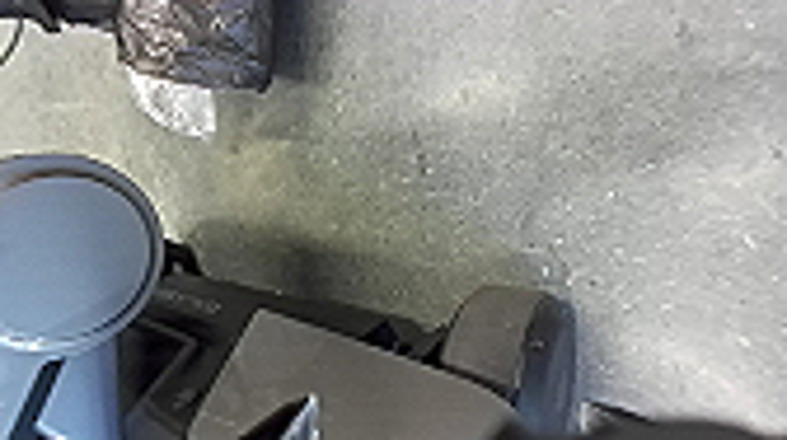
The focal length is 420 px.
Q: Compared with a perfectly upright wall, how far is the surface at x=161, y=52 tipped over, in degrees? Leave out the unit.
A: 79
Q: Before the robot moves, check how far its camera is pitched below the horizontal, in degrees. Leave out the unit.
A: 53
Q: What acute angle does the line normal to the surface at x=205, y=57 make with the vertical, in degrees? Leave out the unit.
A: 28
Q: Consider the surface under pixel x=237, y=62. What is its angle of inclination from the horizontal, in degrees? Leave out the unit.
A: 51
